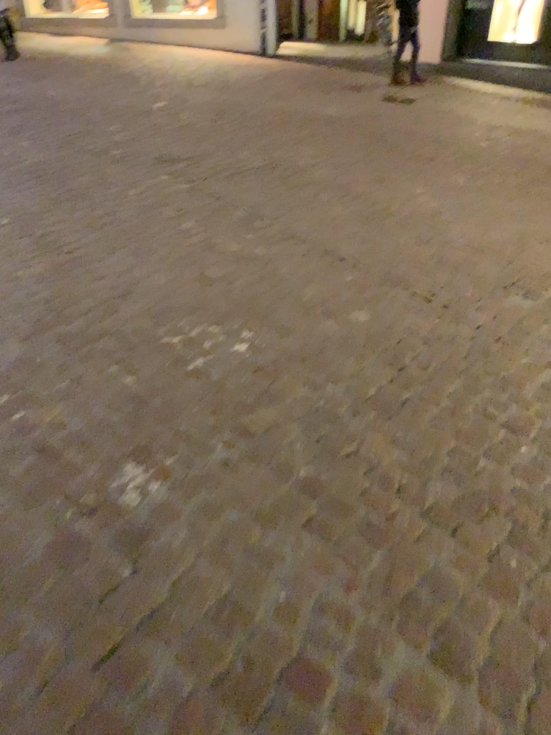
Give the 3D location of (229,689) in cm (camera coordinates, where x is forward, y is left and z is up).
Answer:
(125, 9, -68)

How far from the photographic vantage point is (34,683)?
123cm

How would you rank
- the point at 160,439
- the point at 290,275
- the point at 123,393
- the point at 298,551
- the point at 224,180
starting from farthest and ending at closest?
the point at 224,180 > the point at 290,275 > the point at 123,393 > the point at 160,439 > the point at 298,551

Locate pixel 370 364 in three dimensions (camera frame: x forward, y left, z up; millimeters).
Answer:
(2494, -395, -21)

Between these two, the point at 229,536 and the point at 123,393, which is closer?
the point at 229,536

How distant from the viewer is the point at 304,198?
4.43 meters

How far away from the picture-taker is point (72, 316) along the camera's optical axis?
2594 millimetres

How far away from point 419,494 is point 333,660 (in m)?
0.65

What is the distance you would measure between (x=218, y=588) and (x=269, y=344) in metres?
1.25

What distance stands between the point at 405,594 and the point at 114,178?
3753 mm

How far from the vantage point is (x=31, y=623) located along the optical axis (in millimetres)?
1348

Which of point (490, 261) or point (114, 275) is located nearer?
point (114, 275)

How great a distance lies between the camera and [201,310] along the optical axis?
276cm

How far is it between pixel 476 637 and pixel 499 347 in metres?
1.61

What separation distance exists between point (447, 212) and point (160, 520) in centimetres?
365

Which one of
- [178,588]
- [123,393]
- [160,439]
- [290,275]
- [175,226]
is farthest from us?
[175,226]

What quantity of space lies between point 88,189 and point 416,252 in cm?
222

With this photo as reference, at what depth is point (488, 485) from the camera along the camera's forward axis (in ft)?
6.26

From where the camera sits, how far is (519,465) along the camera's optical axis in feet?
6.61

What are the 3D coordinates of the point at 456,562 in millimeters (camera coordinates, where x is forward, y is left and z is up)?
(1614, -485, -541)

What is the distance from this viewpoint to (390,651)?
1366mm

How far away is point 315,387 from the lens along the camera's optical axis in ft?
7.54

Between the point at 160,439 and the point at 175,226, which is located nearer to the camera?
the point at 160,439
